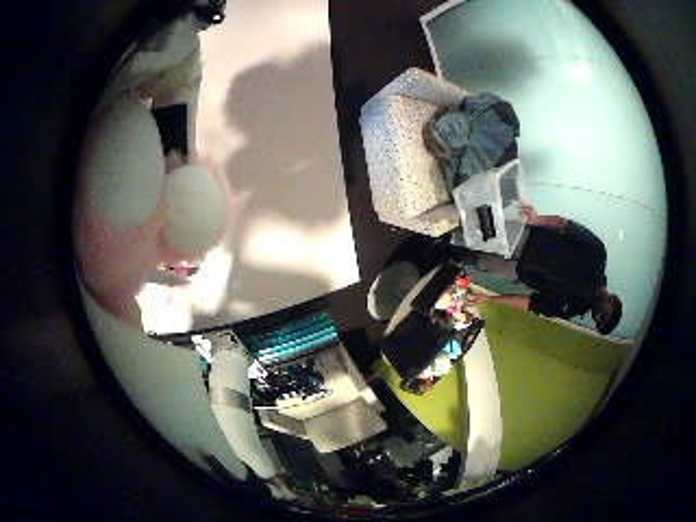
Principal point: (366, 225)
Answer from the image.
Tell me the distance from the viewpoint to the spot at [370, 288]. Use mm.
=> That's 1361 mm.
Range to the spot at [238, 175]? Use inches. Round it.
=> Depth: 8 in.
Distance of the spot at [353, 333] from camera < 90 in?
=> Yes
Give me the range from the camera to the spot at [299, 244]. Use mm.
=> Its depth is about 272 mm.
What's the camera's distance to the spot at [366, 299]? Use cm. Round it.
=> Roughly 136 cm.
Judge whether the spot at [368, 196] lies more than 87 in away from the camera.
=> No
